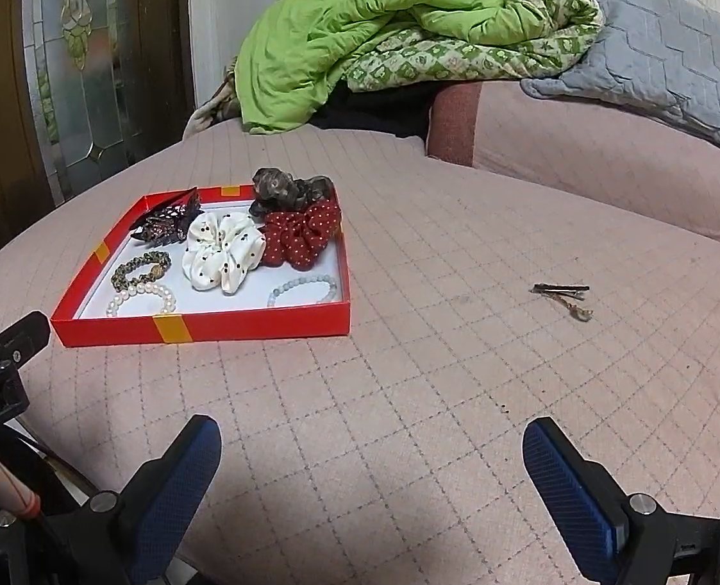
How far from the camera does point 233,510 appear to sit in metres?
0.192

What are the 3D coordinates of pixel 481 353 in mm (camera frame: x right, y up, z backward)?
(95, -47, -297)

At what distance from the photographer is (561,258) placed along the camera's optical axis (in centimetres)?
42.6

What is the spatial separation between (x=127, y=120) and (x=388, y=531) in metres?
1.230

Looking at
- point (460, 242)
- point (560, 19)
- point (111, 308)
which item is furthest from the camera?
point (560, 19)

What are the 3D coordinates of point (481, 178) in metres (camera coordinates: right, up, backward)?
(0.208, 0.200, -0.642)

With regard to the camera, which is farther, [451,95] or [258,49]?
[258,49]

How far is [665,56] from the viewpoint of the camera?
0.492 meters

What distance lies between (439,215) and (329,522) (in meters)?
0.402

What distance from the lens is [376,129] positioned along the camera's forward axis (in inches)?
30.68

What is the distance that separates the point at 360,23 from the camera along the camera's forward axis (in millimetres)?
711

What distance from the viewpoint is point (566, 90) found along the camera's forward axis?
1.937ft

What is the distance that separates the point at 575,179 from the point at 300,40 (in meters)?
0.637

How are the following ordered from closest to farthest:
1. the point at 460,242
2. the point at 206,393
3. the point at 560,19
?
the point at 206,393
the point at 460,242
the point at 560,19

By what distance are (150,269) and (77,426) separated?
0.181m

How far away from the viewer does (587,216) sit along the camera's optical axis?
536mm

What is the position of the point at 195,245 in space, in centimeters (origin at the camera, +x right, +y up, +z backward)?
(-15.6, 4.6, -35.1)

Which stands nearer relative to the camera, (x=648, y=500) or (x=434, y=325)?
(x=648, y=500)

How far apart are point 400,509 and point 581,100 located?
0.746 m

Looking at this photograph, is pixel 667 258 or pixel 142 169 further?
pixel 142 169

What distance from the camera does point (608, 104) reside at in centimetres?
58.2

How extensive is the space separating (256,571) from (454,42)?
843 millimetres

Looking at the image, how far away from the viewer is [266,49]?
75.0 cm
